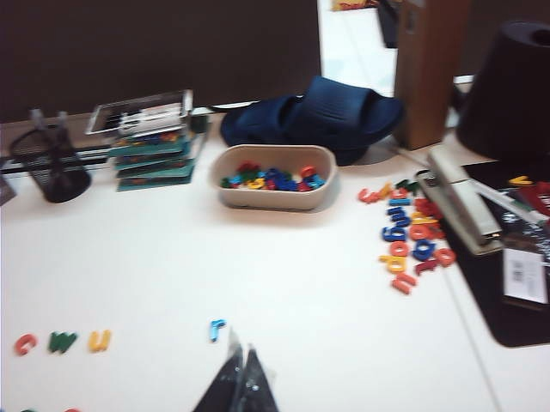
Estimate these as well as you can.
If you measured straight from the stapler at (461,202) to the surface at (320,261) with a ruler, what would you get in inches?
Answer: 7.4
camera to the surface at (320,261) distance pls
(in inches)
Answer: 19.8
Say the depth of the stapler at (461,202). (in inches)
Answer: 19.2
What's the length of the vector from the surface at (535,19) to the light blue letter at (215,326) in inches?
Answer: 29.4
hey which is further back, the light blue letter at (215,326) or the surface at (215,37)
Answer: surface at (215,37)
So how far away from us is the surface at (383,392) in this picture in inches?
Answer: 14.8
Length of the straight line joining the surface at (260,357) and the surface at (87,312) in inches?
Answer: 9.2
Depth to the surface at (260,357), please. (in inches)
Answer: 16.5
